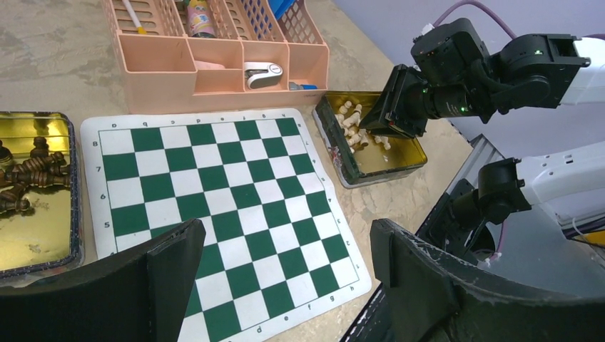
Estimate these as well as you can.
> The stapler is on the left or the right of the end effector? Tell me briefly.
Going by the photo, left.
> The board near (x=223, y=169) is on the left or the right of the end effector? Tell me briefly.
Going by the photo, left.
> The pawn near (x=41, y=146) is on the left or the right of the end effector? Tell me briefly.
Going by the photo, left.
